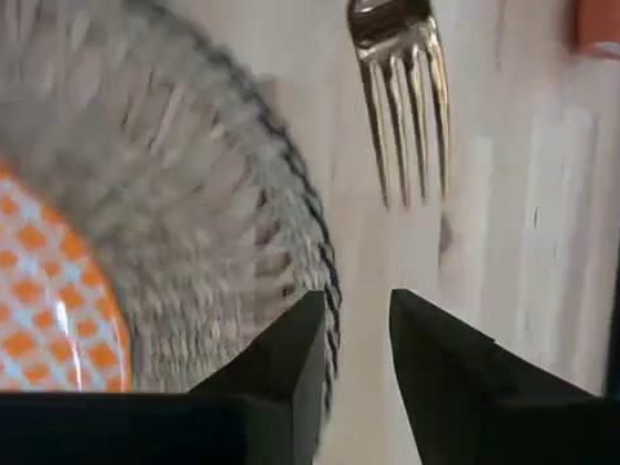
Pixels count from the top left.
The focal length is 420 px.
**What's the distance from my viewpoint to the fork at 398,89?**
26.0 centimeters

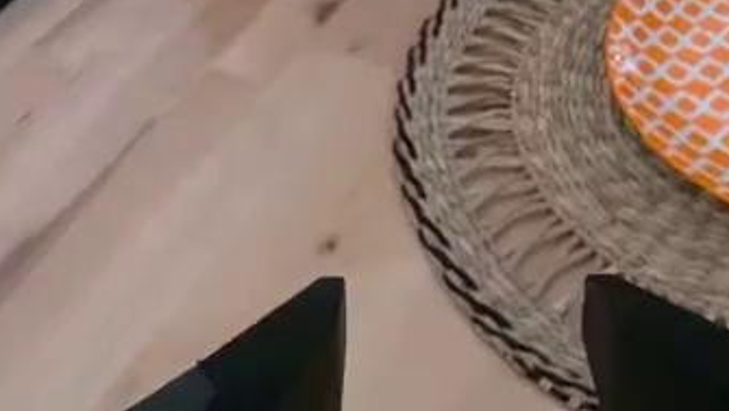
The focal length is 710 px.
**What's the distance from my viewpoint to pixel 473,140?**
35.2 centimeters

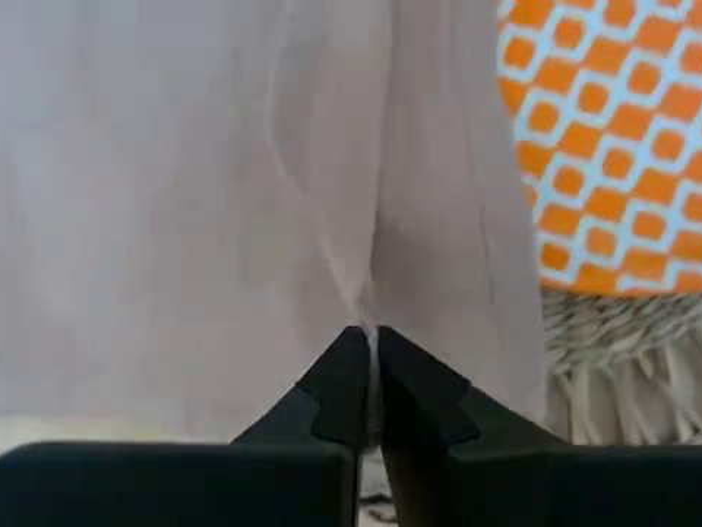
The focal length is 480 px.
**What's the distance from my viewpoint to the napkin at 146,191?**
18.5 centimeters

